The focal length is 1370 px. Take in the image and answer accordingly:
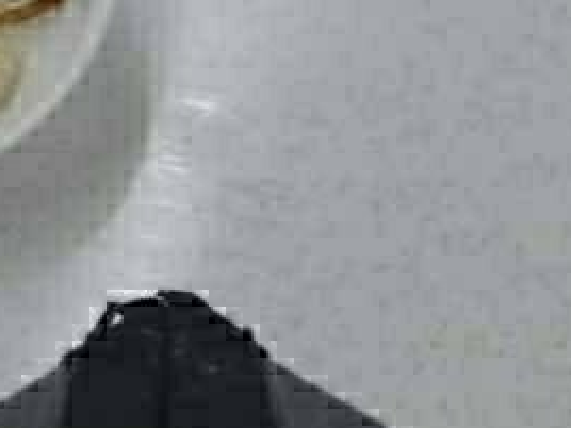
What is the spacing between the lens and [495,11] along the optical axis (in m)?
0.44

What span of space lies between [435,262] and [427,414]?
0.04 meters

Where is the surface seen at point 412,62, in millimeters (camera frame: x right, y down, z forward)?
(39, -47, 431)

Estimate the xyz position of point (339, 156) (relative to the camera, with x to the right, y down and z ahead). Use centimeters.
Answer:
(1.6, -1.7, 41.9)

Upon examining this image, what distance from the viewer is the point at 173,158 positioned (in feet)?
1.38

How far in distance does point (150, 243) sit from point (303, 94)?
6.7 centimetres

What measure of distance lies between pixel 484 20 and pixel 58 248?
0.15 metres

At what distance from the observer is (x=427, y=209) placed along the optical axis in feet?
1.35

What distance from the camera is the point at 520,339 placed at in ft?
1.30

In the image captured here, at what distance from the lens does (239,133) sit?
42.3cm

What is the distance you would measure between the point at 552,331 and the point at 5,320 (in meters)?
0.16

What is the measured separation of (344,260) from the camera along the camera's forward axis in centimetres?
40.6

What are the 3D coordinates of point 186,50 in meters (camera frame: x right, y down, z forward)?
(-0.031, -0.052, 0.435)

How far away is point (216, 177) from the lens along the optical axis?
0.42m

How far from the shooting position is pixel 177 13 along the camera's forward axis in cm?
44.0

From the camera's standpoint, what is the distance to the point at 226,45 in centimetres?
43.5

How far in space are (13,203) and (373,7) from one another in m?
0.13

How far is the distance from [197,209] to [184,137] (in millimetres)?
25
